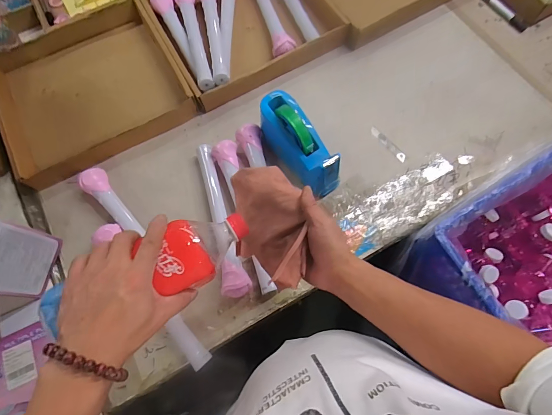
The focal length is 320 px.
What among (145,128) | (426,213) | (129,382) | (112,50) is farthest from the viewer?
(112,50)

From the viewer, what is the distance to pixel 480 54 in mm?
738

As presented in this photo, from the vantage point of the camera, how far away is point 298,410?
0.916 ft

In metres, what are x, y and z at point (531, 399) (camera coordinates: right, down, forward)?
(0.206, 0.154, 0.259)

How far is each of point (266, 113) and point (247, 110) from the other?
12.4 cm

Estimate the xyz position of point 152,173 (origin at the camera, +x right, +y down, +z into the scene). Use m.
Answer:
(-0.259, -0.071, 0.676)

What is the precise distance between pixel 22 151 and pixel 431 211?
32.82 inches

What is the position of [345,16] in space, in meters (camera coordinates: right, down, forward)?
(0.159, -0.440, 0.740)

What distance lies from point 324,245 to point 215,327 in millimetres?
308

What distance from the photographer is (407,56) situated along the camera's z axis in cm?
74.3

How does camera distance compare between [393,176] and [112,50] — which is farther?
[112,50]

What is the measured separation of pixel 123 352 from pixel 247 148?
18.09 inches

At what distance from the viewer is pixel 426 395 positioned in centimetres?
28.7

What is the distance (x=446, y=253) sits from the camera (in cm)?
52.1

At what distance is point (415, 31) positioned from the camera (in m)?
0.758

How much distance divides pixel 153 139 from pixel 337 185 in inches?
16.03

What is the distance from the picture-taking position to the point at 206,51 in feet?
2.367

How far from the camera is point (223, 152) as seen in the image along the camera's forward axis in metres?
0.638

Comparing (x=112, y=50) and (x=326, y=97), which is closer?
(x=326, y=97)

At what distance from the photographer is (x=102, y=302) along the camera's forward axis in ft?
0.886

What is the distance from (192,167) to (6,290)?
0.374 m

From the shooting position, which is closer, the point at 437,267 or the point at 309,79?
the point at 437,267

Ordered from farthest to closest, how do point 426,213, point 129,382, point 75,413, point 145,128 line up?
1. point 145,128
2. point 426,213
3. point 129,382
4. point 75,413
